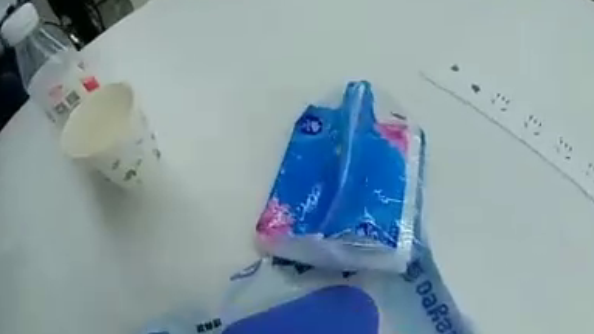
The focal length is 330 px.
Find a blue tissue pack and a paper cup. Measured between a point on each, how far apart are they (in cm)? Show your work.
Blue tissue pack: pixel (346, 190), depth: about 20.3 cm
Paper cup: pixel (106, 135), depth: about 19.5 cm
Gap in the image plane: about 17.6 cm
Depth gap = 20.3 - 19.5 = 0.8 cm
Straight-line distance = sqrt(gap in the image plane^2 + depth gap^2) = sqrt(17.6^2 + 0.8^2) = 17.6 cm
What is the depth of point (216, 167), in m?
0.265
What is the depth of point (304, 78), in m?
0.306
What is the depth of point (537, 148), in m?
0.265
